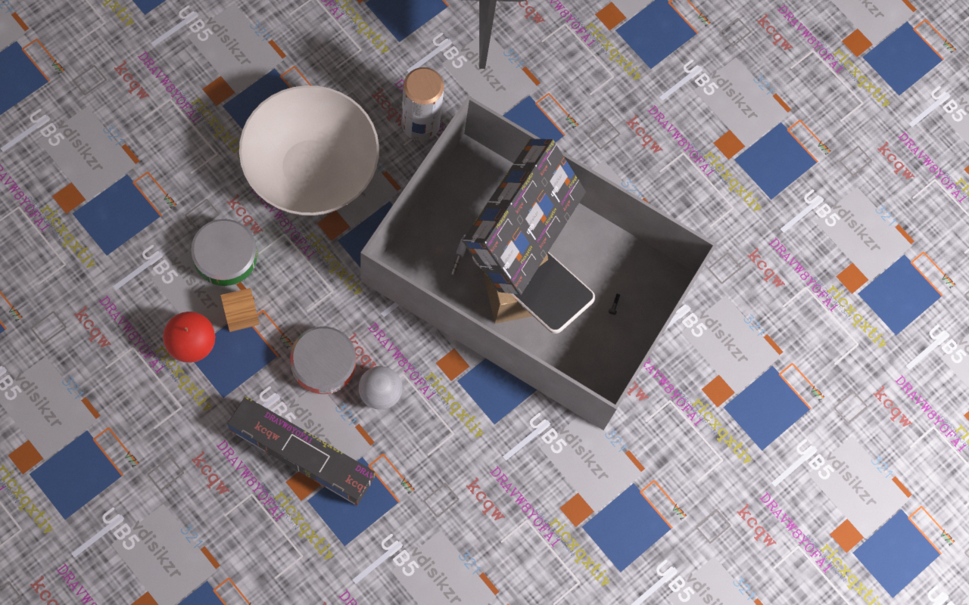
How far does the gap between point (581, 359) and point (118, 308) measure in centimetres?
61.5

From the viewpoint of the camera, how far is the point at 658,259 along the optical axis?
233.3 centimetres

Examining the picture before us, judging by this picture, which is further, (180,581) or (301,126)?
(301,126)

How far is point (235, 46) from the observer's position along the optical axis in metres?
2.384

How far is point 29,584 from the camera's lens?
2.151 metres

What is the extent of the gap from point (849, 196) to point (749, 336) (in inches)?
10.03

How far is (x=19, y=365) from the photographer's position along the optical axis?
7.320 ft

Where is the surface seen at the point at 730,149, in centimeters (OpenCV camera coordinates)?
(34.2, -21.3, 239.1)

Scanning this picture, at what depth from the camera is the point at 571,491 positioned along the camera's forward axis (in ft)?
7.327

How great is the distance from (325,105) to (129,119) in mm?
269

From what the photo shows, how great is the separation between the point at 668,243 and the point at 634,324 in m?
0.117

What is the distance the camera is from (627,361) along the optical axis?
90.04 inches

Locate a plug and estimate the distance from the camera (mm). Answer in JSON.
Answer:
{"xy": [459, 255], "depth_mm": 2305}

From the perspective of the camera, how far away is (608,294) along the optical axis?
231.3cm

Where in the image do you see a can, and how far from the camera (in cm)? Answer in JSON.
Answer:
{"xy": [422, 103], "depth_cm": 223.7}

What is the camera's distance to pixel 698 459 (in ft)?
7.408

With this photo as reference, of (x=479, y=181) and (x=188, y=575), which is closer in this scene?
(x=188, y=575)

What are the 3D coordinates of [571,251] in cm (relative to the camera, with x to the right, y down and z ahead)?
(11.9, -6.9, 232.7)
